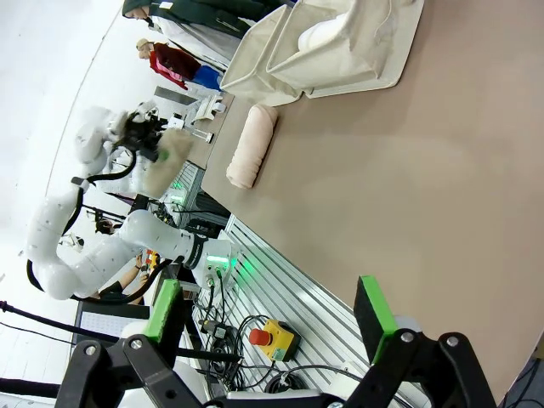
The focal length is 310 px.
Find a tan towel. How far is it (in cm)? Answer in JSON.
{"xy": [242, 170], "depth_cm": 74.3}
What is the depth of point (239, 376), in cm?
81.2
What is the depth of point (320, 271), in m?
0.469
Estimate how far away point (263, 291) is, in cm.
85.5
